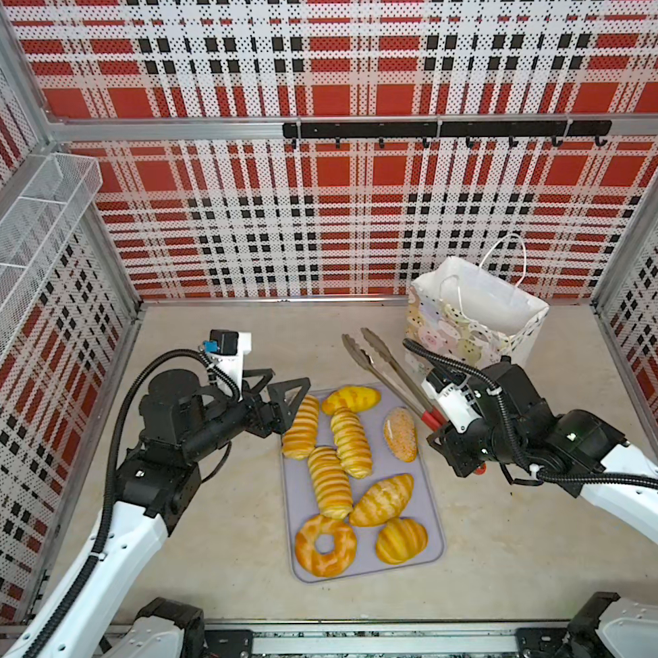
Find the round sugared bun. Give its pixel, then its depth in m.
(401, 428), 0.950 m
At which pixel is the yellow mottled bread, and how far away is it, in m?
(355, 397), 1.013 m
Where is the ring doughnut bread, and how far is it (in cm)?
(309, 555), 82.4 cm
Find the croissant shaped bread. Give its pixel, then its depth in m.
(384, 502), 0.863 m
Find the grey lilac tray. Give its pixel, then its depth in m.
(364, 499), 0.875 m
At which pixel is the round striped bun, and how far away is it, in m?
(400, 540), 0.821 m
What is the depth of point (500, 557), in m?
0.849
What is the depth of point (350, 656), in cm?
76.2
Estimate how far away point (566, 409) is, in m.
1.037
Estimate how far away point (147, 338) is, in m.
1.173
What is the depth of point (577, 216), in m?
1.093
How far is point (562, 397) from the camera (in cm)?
105.8
